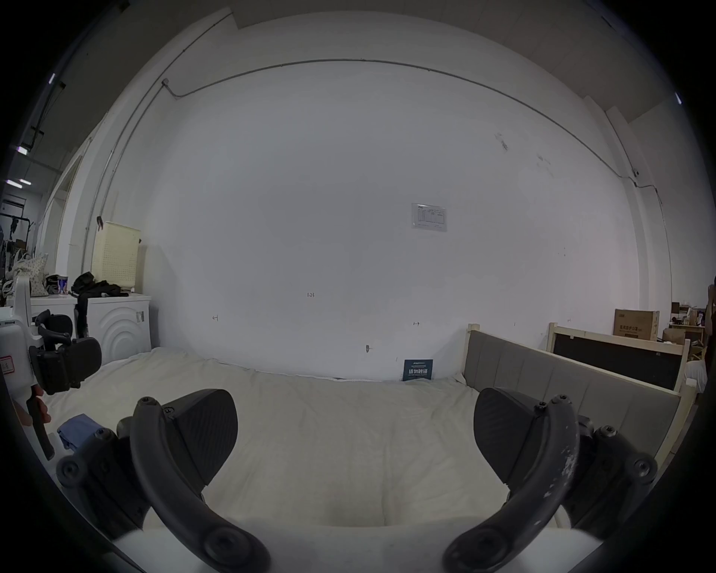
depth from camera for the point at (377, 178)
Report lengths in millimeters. 1200 mm, roughly.
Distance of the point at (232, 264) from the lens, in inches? Estimated at 46 in.
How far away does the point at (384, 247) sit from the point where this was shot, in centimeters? Looks like 119 cm.
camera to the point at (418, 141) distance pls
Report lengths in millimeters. 1210 mm.
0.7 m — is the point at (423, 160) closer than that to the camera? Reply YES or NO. NO
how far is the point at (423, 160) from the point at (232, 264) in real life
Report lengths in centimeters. Estimated: 141 cm.
